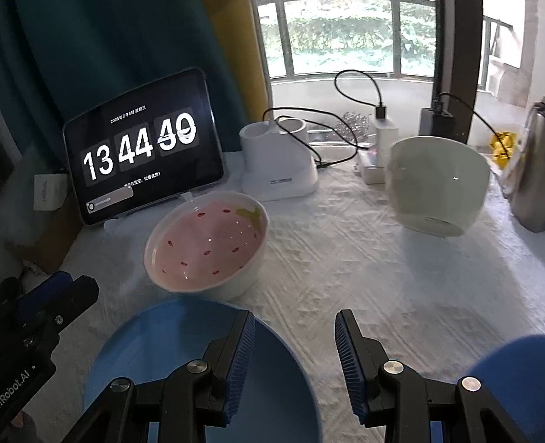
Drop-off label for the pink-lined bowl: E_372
Question: How far apart, point to point, are the white bowl at (436, 185) and the point at (393, 65) (cm)? Roughly is fine. Digits only.
Answer: 183

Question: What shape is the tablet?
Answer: The tablet is a flat rectangle with rounded corners.

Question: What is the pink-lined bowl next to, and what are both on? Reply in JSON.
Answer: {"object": "pink-lined bowl", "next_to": "tablet", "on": "table"}

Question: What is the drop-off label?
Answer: The drop-off label is E_372.

Question: How much is the distance from the point at (219, 371) to the tablet clock at (143, 150) (cm)? Roughly is fine. Digits only.
Answer: 35

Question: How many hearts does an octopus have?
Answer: An octopus has three hearts.

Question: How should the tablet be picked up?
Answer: By its edges, gently

Question: how far behind the white bowl at (436, 185), depth-wise, is the tablet clock at (143, 150) (cm)? Roughly is fine. Digits only.
Answer: 15

